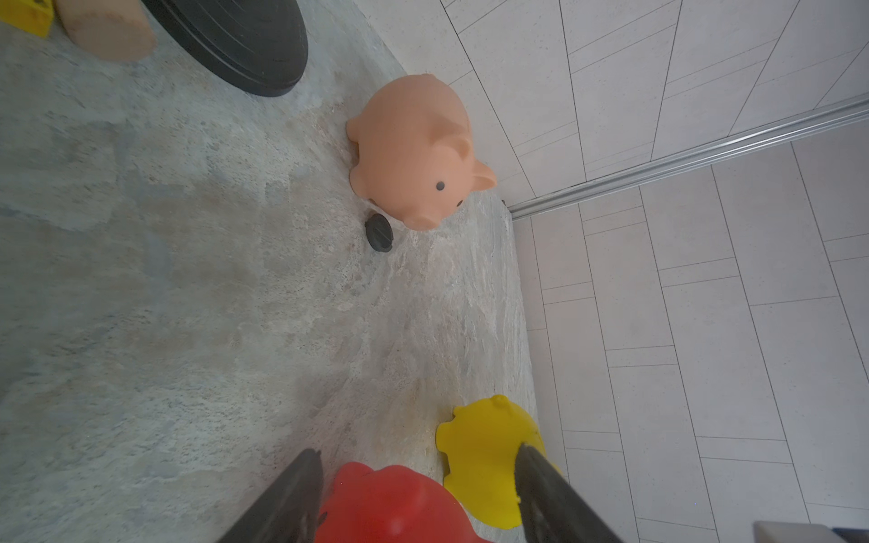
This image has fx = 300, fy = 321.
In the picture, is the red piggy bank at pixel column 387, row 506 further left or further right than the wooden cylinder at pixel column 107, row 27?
right
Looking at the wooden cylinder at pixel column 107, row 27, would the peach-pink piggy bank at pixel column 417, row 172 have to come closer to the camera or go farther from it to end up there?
closer
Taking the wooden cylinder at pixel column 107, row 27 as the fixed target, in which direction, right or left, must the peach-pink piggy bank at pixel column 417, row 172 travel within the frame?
left
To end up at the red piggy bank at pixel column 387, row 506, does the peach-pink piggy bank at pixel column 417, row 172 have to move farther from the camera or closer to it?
closer
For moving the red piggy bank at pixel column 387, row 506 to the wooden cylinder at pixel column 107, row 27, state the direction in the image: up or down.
up
